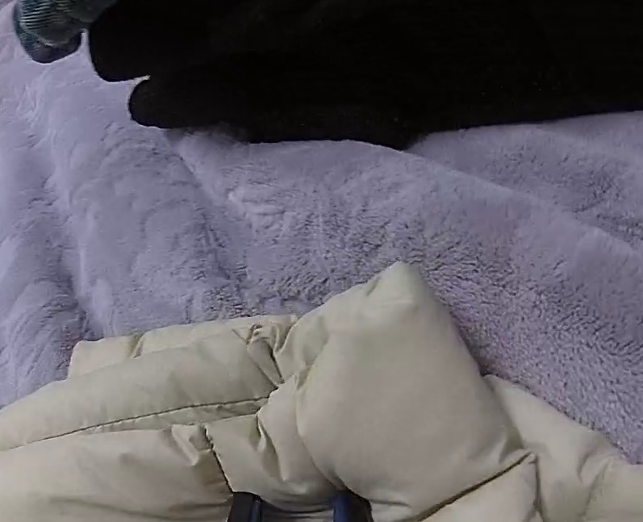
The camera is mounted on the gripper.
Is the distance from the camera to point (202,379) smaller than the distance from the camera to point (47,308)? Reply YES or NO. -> YES
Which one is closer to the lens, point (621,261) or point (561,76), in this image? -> Point (621,261)
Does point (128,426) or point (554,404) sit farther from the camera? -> Point (128,426)
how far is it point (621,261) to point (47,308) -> 22.3 cm
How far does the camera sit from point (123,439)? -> 10.8 cm
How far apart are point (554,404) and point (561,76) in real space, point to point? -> 9.3 cm
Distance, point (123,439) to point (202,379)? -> 2.5 cm
